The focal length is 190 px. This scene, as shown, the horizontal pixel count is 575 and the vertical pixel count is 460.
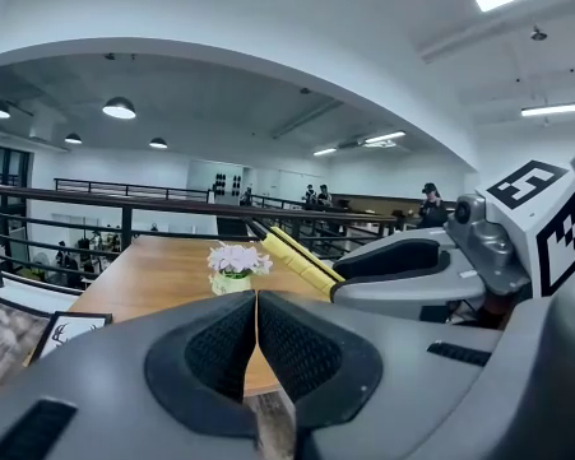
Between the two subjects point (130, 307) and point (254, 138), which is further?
point (254, 138)

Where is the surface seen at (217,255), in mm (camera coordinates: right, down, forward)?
(-212, 83, 566)

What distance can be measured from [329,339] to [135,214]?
6567 mm

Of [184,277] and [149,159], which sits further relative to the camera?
[149,159]

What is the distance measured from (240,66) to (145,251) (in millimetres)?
1604

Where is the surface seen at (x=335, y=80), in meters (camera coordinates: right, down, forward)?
(0.511, -1.372, 1.492)

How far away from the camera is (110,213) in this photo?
4.443 metres

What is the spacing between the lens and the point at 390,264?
16.4cm

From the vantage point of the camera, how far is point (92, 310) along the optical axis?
1.125 ft

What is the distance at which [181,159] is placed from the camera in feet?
16.943

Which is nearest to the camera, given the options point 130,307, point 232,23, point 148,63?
point 130,307

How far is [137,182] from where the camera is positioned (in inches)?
189.91

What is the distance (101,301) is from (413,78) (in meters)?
3.665

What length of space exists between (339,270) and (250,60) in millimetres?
1738

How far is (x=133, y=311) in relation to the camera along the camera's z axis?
0.412 metres

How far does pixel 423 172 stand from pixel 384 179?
1206mm

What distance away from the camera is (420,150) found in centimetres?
500.0

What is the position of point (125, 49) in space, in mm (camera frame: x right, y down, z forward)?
(-1217, -1397, 755)

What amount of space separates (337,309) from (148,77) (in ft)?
16.334

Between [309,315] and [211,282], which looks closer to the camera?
[309,315]

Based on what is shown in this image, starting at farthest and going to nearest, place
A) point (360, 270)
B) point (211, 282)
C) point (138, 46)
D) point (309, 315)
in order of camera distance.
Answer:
point (138, 46) > point (211, 282) > point (360, 270) > point (309, 315)

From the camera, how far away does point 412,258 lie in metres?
0.160

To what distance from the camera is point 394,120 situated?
82.12 inches
